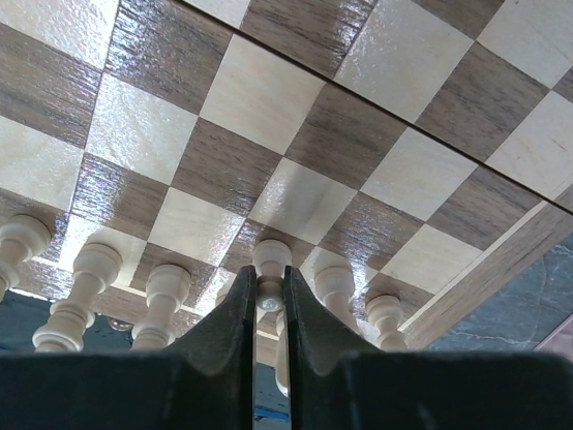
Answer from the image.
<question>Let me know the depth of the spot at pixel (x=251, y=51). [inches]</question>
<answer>Roughly 4.6 in.</answer>
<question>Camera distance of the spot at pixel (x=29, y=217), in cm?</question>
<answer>It's 15.1 cm away.</answer>
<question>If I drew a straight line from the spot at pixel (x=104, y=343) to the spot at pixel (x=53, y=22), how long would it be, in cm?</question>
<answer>Best guess: 18.7 cm.</answer>
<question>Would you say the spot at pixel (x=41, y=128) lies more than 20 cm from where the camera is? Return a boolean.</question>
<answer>False</answer>
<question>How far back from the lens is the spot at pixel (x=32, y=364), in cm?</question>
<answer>Looks like 3.3 cm.</answer>
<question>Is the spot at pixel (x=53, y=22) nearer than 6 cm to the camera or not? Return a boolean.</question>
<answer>False</answer>
